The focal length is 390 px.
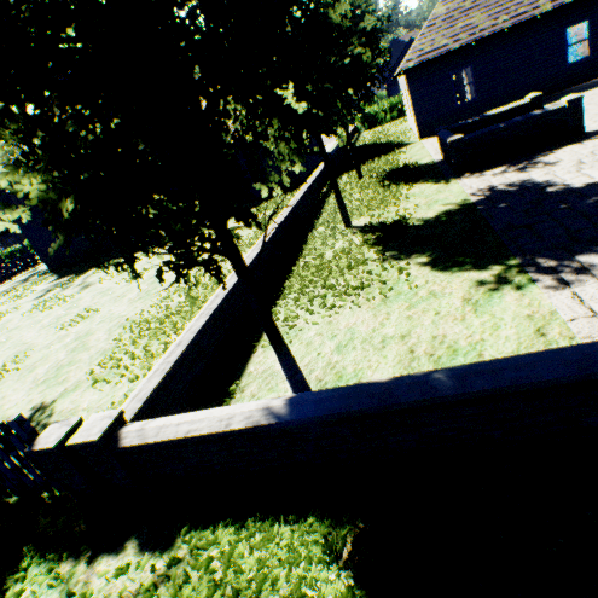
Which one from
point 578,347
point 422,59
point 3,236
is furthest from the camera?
point 3,236

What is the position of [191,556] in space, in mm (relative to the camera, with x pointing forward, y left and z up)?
(3605, 974, -2354)

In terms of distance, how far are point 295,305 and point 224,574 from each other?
4.93 metres

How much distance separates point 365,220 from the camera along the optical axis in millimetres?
11040

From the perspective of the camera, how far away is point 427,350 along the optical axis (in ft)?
16.1

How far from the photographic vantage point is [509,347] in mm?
4406

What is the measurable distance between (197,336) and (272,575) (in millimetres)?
3803

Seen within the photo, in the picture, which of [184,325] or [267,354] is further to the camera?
[184,325]

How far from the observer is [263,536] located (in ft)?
11.5

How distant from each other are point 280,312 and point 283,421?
4.05 m

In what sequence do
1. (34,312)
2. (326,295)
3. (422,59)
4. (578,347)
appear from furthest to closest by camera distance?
(422,59), (34,312), (326,295), (578,347)

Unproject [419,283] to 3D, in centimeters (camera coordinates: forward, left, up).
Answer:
(656, -209, 28)

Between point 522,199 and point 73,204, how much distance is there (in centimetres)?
833

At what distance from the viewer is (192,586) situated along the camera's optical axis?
3320 mm

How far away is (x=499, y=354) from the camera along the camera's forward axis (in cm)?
436

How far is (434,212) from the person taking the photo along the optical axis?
31.1 feet

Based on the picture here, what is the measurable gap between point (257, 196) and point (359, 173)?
921 centimetres

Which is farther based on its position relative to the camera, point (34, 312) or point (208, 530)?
point (34, 312)

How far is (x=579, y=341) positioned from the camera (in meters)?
4.08

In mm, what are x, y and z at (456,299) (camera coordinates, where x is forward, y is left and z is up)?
(5713, -2377, 5)

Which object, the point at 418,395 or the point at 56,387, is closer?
the point at 418,395

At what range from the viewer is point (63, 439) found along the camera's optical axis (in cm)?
450

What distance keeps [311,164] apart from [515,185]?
724 inches
